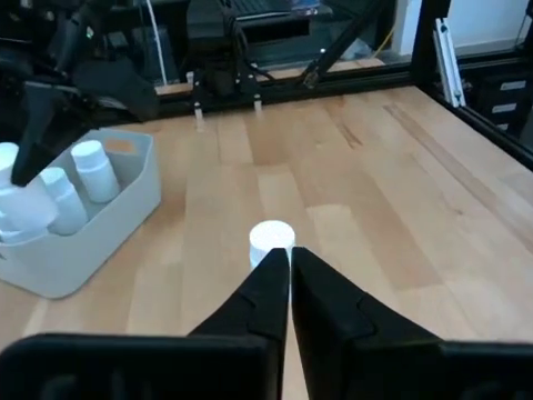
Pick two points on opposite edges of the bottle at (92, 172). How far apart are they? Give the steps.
True span ≈ 3.8 cm
Opposite edges: (80, 178), (110, 165)
Apparent span = √((110 − 80)² + (178 − 165)²) = 33 px
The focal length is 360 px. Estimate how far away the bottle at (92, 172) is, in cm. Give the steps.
Depth = focal length × true span / apparent span = 360 × 3.8 / 33 = 41.5 cm
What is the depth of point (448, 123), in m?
0.538
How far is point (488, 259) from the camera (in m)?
0.330
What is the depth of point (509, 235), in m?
0.351
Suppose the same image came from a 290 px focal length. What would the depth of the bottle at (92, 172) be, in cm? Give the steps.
Depth = focal length × true span / apparent span = 290 × 3.8 / 33 = 33.4 cm
